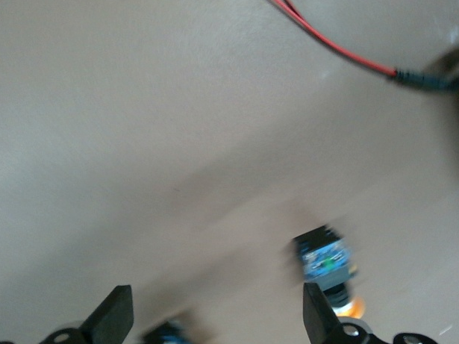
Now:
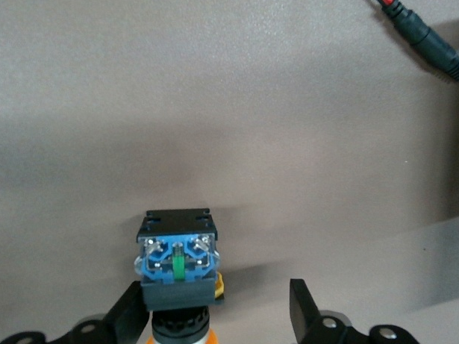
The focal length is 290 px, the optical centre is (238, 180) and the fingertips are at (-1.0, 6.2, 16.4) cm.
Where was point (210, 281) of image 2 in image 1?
[345, 266]
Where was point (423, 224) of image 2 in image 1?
out of view
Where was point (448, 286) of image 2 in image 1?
out of view
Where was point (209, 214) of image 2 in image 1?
[329, 228]
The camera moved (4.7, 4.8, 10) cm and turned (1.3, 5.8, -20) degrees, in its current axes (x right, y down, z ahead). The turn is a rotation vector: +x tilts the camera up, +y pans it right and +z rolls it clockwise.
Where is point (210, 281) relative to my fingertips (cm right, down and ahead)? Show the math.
In image 1: (345, 266)
Lens distortion: small
With the camera's turn undone = (345, 266) rotated by (-1.3, -5.8, 20) degrees = (278, 297)
Shift in x = 278 - 210 = 68 px
Pixels from centre = 278 - 238 = 40 px
Depth = (focal length * move right - pixels from centre * move ahead) / shift = (290 * 4.7 - 40 * 10) / 68 = (1363 - 400) / 68 = 963 / 68 = 14.2 cm
Right of the camera = (x - centre x) * depth / focal length = (210 - 238) * 14.2 / 290 = -1.4 cm
Down from the camera = (y - centre y) * depth / focal length = (281 - 180) * 14.2 / 290 = 4.9 cm
Offset = (right, down, depth) - fingertips = (-1.4, 4.9, 14.2) - (-1.0, 6.2, 16.4) = (-0.4, -1.3, -2.2) cm
Between the fingers? maybe
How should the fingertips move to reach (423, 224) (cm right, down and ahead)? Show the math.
In image 1: out of view, so can't triangulate
Depth by eye ~ 18.6 cm
Right of the camera ~ 12.0 cm
Down from the camera ~ 2.9 cm
Offset = (right, down, depth) - fingertips = (12.0, 2.9, 18.6) - (-1.0, 6.2, 16.4) = (13.0, -3.3, 2.2) cm
Between the fingers? no
